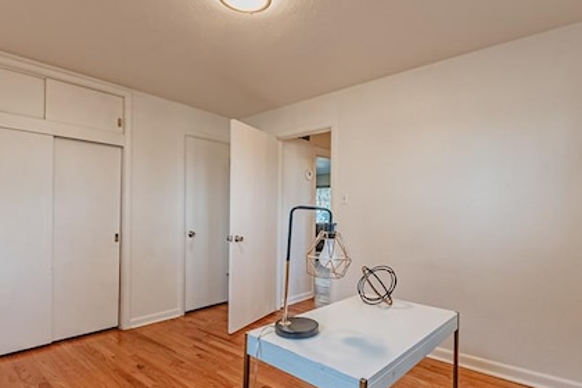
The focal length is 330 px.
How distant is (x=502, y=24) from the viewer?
2120 millimetres

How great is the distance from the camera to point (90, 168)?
3.19 metres

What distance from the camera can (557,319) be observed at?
194 cm

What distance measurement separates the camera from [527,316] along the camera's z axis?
6.71ft

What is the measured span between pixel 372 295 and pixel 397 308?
2.85 ft

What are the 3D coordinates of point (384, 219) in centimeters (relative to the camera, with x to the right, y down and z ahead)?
(82, 24, 281)

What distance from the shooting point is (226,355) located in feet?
8.43

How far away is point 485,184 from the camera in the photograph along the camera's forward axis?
2.30 metres

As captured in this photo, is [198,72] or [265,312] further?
[265,312]

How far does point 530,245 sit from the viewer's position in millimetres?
2080

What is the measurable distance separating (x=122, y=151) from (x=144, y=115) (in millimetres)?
439

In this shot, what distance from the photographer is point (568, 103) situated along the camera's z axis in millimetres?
2037

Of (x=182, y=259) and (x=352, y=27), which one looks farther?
(x=182, y=259)

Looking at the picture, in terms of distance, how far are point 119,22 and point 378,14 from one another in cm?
163

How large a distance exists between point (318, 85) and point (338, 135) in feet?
1.62

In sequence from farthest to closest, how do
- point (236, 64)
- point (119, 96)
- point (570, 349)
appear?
point (119, 96)
point (236, 64)
point (570, 349)

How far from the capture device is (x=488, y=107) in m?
2.35

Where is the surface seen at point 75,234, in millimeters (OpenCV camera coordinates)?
(-1931, 393, 3049)

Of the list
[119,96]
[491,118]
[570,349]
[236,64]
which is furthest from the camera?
[119,96]

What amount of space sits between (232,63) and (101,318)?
2624mm

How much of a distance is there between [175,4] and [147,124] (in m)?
1.73

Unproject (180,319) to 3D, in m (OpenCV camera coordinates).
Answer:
(-1.18, 1.38, 3.51)
